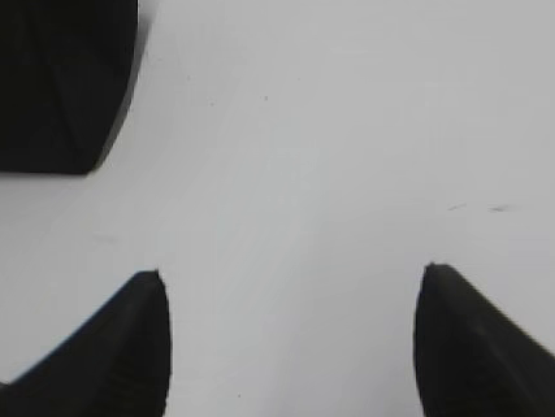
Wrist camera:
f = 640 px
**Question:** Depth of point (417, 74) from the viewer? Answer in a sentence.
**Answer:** From the viewpoint of this photo, point (417, 74) is 413 millimeters away.

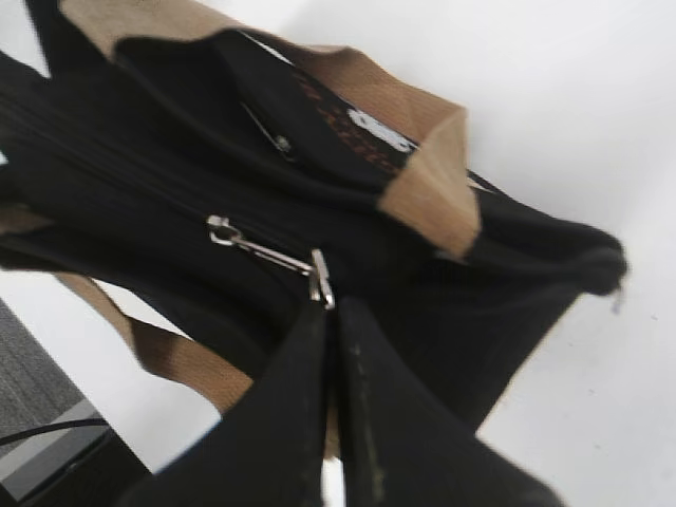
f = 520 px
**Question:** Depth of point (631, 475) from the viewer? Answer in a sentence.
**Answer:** From the viewpoint of this photo, point (631, 475) is 272 millimeters away.

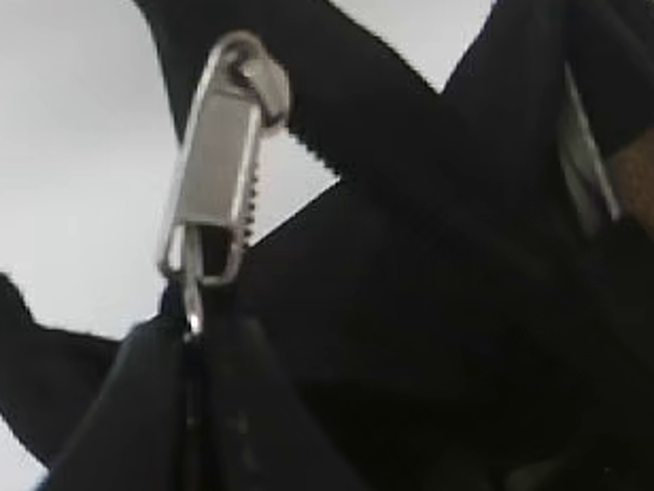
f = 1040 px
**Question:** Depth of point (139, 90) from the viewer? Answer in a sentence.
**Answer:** From the viewpoint of this photo, point (139, 90) is 318 millimeters away.

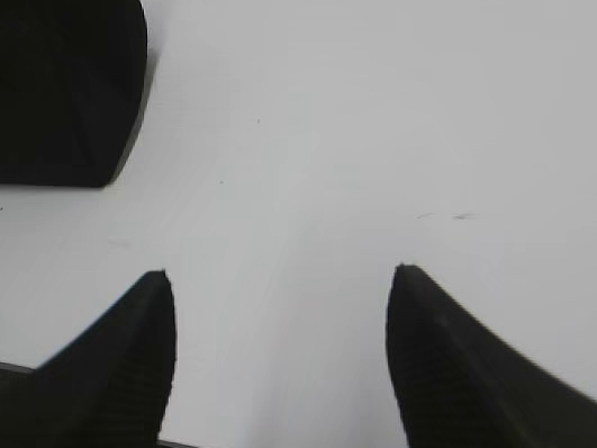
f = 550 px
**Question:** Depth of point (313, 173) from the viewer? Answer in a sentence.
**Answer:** From the viewpoint of this photo, point (313, 173) is 379 millimeters away.

